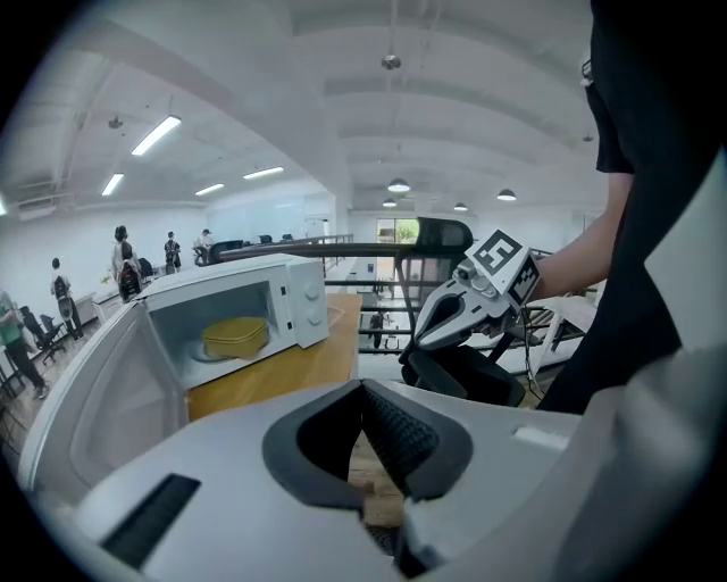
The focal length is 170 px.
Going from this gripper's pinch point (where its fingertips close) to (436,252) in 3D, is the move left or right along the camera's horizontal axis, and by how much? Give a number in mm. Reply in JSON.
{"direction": "right", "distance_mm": 352}

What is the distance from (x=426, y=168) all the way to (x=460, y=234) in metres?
4.338

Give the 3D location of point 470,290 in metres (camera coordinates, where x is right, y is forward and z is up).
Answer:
(0.156, 0.223, 0.001)

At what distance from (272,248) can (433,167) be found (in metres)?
4.655

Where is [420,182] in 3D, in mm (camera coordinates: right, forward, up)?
(1660, 4290, 3121)

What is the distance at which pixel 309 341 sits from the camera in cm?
49.2

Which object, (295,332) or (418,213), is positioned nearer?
(295,332)

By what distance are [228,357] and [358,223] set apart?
5432 mm

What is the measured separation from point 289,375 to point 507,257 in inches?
19.49

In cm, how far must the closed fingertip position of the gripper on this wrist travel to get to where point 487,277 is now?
17.8

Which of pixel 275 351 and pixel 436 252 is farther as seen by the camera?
pixel 436 252

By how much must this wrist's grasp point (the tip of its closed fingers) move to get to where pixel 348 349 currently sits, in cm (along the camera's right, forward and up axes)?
(-5.3, 39.8, -12.5)

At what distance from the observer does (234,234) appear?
4.543 meters

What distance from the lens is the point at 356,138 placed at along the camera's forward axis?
3050mm

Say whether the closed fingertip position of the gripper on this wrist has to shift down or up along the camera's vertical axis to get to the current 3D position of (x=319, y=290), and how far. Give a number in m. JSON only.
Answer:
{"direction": "up", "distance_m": 0.056}

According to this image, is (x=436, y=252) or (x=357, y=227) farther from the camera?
(x=357, y=227)

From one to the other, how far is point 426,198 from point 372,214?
177.3 cm

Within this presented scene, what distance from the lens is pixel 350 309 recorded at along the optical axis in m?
0.774

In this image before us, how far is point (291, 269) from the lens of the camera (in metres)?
0.411

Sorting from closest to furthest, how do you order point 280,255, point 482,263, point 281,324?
point 482,263 → point 281,324 → point 280,255

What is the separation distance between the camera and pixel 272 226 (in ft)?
15.411

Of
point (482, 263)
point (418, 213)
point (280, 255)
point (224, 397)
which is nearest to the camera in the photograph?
point (482, 263)

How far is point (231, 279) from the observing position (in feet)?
1.082

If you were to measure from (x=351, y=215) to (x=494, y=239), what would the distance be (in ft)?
18.153

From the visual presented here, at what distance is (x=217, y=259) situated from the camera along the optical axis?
107.5 cm

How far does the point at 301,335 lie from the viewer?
47.5 centimetres

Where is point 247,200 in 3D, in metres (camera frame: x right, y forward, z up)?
(-3.520, 4.283, 2.765)
